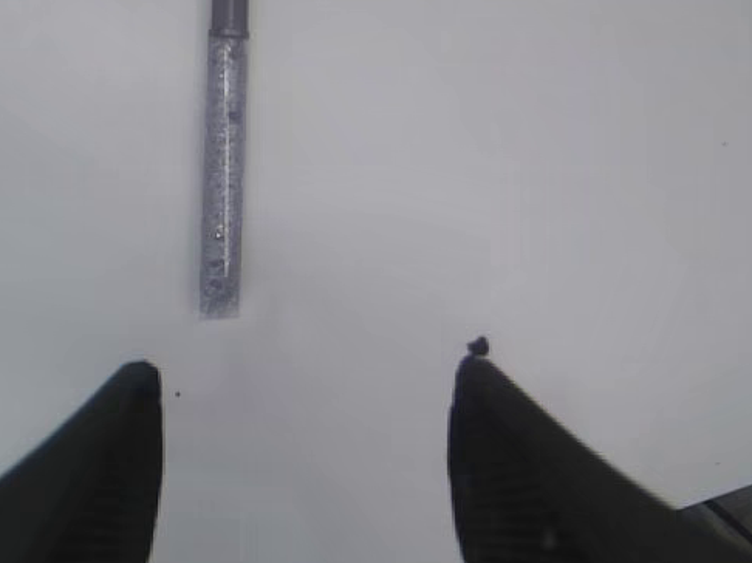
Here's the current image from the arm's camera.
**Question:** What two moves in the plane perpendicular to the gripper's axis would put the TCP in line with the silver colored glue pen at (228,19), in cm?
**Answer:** It's 2.5 centimeters to the left and 4.5 centimeters up.

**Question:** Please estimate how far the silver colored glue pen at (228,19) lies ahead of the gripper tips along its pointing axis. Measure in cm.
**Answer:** Roughly 16.1 centimeters ahead of the tips.

